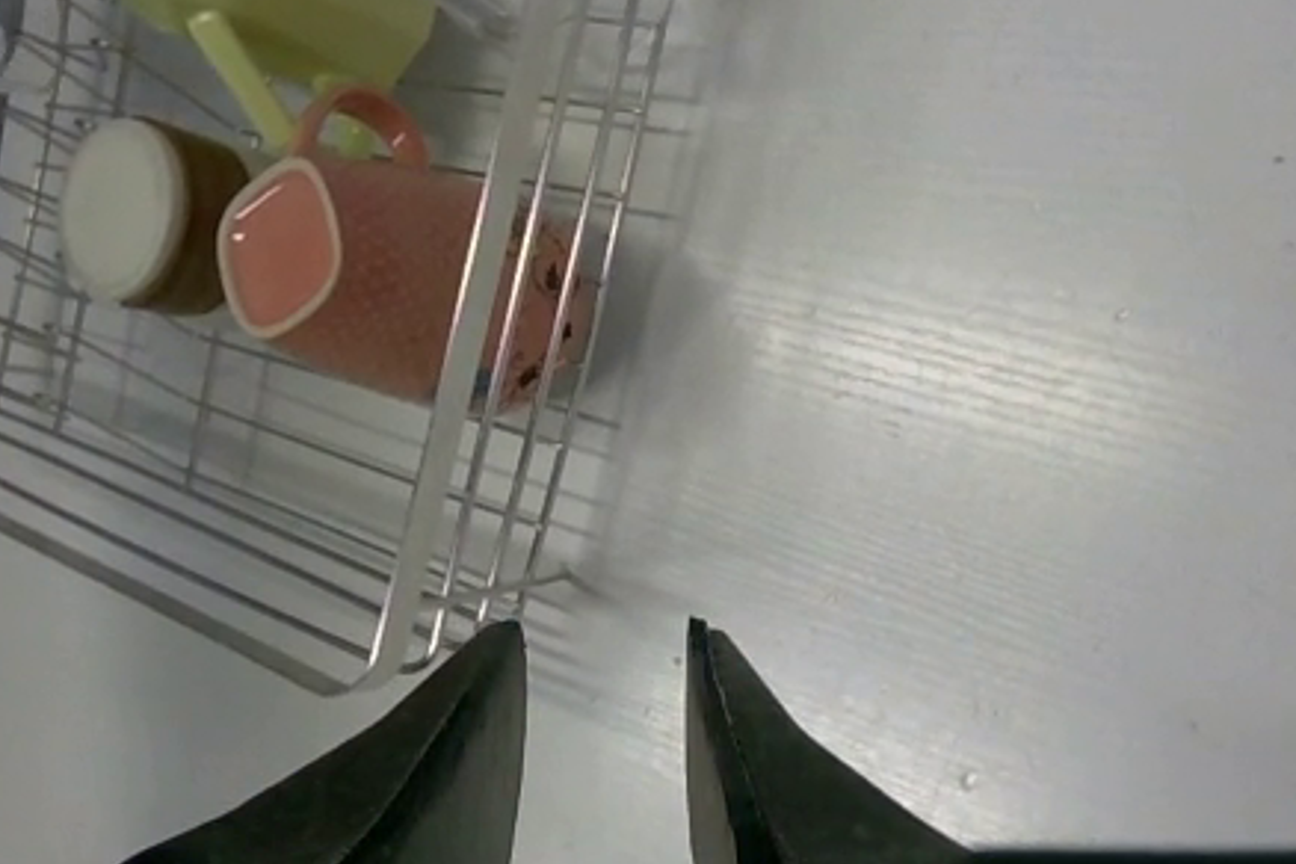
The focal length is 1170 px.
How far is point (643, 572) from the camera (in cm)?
42.4
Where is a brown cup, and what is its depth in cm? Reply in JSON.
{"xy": [149, 187], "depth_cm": 39.9}
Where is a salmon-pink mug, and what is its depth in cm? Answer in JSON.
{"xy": [338, 250], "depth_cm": 32.8}
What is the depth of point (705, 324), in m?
0.411
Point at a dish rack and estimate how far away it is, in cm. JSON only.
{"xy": [312, 522], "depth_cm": 51.4}
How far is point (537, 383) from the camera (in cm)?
40.5
